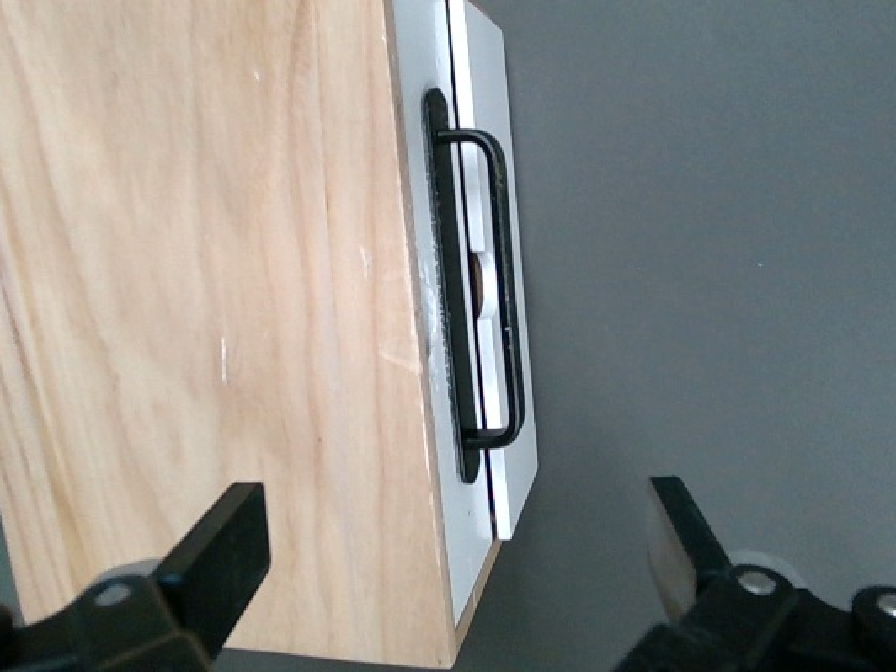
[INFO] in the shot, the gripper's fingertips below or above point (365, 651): above
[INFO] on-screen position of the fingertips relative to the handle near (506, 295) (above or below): below
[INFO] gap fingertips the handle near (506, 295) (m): 0.190
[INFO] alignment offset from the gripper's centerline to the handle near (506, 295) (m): right by 0.013, up by 0.035
